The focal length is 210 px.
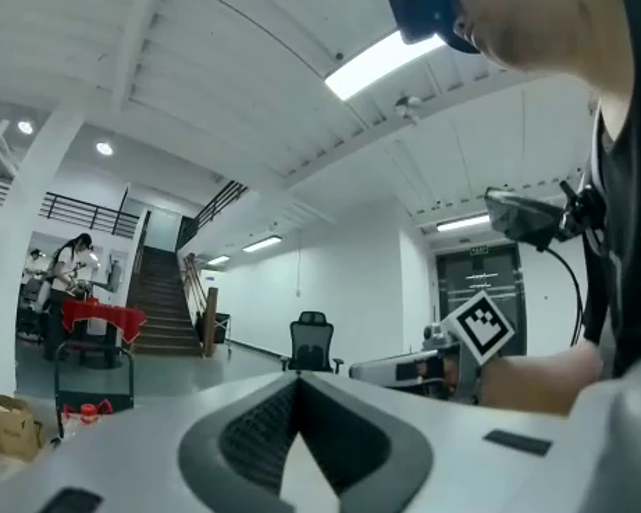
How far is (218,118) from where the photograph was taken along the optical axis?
1791 millimetres

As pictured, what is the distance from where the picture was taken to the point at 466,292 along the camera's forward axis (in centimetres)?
418.3

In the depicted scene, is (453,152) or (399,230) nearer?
(453,152)

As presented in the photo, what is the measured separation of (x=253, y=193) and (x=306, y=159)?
120.0cm

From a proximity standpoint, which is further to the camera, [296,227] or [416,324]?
[296,227]

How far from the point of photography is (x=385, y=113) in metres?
1.719

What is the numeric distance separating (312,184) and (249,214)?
136.5 centimetres

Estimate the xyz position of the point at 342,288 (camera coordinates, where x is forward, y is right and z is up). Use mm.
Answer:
(3217, 346, -492)

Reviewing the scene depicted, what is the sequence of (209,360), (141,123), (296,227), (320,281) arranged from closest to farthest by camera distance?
(141,123) → (209,360) → (320,281) → (296,227)

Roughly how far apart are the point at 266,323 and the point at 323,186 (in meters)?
2.950

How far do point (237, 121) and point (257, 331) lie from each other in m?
3.950

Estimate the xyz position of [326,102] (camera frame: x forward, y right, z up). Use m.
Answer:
(1.660, 0.073, 1.375)

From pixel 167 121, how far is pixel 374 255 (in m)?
2.963

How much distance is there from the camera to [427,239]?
419.1 centimetres

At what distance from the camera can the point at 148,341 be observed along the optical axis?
2644 millimetres

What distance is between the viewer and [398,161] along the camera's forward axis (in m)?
2.352

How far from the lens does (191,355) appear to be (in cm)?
282.0

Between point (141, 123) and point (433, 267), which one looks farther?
point (433, 267)

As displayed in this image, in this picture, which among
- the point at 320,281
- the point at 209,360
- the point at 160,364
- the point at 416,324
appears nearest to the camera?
the point at 160,364

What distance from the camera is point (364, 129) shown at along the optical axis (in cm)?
193.9

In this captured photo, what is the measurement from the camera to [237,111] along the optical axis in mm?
1737

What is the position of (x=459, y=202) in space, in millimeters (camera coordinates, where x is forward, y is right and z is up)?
(2995, 2180, 861)

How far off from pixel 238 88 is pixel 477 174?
2846 mm
